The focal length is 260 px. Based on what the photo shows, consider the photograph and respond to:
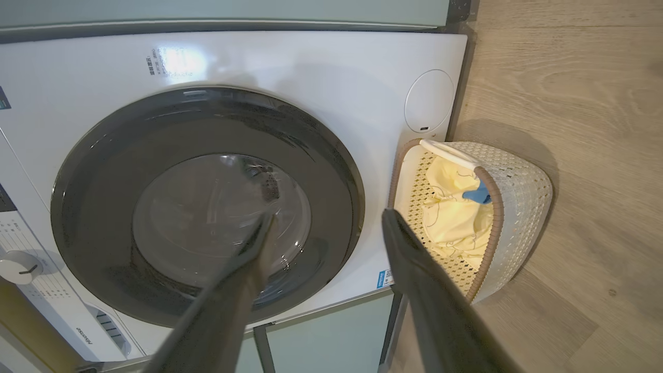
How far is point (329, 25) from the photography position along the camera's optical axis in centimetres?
35.1

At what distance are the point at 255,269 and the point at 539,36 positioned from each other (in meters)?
0.493

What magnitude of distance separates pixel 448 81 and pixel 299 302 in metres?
0.529

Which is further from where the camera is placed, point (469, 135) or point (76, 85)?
point (469, 135)

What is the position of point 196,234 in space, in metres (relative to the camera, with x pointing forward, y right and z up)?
(0.449, -0.236, -0.084)

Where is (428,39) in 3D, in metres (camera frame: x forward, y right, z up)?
(0.406, 0.162, 0.243)

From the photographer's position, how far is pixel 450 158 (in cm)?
33.8

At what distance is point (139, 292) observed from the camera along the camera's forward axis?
1.402 feet

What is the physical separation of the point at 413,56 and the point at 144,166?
0.435 m

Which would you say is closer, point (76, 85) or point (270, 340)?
point (76, 85)

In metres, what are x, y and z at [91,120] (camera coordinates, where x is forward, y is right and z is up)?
(0.301, -0.291, 0.083)

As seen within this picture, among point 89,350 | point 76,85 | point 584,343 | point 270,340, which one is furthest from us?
point 270,340

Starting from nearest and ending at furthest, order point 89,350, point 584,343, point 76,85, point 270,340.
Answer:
point 76,85
point 584,343
point 89,350
point 270,340

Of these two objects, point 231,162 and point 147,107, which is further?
point 231,162

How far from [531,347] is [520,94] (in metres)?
0.434

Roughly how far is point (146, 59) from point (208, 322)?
352 mm

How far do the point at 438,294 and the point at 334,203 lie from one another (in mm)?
388

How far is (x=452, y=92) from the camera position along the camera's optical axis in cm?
47.1

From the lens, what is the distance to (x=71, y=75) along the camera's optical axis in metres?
0.274

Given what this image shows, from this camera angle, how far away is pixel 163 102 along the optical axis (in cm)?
29.2

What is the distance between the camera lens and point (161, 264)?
1.454ft

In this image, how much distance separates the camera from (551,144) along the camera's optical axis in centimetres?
35.8

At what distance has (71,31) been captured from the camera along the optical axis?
0.852ft
